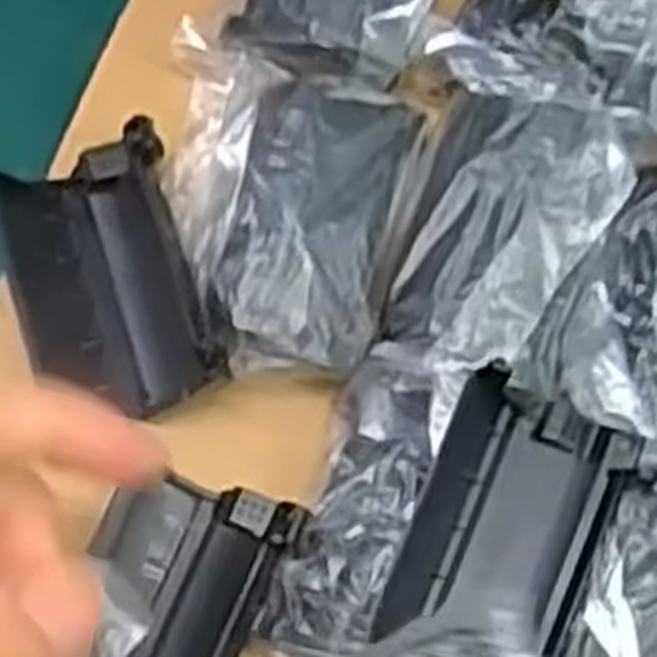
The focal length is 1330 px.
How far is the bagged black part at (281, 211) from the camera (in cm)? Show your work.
Edges: (249, 51), (249, 370)
True span ~ 7.9 cm
Span in the image = 370 - 51 = 319 px
Distance from the camera = focal length * true span / span in the image = 1330 * 7.9 / 319 = 32.9 cm
